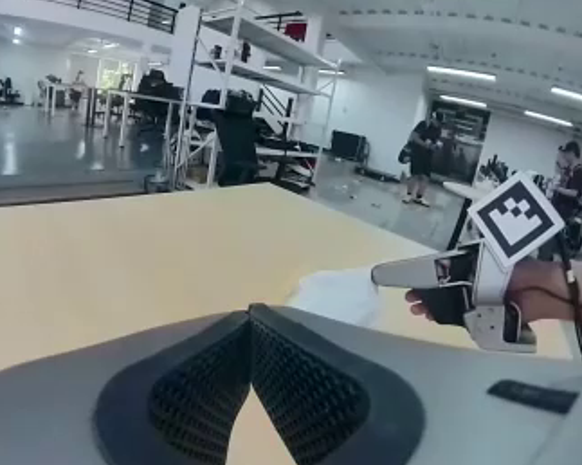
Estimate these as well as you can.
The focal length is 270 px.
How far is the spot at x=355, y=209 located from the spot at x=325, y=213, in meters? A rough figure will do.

2.87 meters.

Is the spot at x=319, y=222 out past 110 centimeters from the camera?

No.

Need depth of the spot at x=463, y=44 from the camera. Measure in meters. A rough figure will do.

3.38 meters.

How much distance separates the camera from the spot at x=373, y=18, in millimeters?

3159 millimeters.

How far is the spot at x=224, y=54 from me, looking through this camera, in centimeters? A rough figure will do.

209 centimeters.

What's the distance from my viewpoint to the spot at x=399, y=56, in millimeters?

4510 millimeters.

